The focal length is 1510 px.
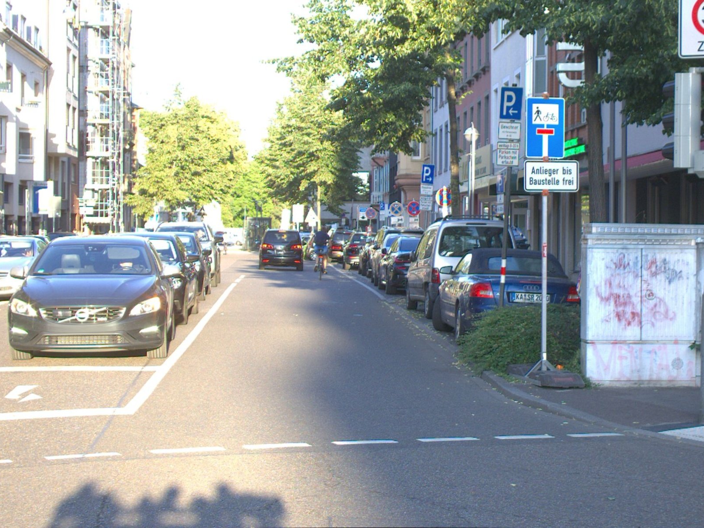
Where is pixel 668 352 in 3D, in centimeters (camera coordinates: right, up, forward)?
(320, -89, 1524)

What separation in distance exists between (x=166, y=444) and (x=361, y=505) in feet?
9.04

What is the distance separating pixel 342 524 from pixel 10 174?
62.0 meters

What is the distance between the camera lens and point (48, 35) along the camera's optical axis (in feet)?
258

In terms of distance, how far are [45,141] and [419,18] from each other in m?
58.7

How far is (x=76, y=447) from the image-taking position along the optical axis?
10419 millimetres

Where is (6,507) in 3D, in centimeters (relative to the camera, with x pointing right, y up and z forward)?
(-187, -131, 823)

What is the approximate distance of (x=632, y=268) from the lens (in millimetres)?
15235

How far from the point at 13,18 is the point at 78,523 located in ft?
202

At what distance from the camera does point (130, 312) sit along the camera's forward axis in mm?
17097

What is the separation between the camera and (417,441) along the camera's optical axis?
1096cm

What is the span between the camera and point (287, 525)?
7.71 meters

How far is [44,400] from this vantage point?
13011mm

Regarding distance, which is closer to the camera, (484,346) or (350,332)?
(484,346)

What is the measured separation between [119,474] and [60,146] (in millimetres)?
67018

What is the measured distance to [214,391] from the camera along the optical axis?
14.0 m

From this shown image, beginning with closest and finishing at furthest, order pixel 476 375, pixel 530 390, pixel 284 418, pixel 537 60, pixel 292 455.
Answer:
pixel 292 455 < pixel 284 418 < pixel 530 390 < pixel 476 375 < pixel 537 60

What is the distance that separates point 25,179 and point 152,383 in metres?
59.0

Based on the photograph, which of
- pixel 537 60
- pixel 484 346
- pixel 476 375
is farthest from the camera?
pixel 537 60

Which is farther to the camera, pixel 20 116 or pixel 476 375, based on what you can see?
pixel 20 116

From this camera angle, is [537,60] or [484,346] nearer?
[484,346]

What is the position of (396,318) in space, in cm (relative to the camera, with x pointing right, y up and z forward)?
(75, -91, 2529)

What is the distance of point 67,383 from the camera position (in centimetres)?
1471
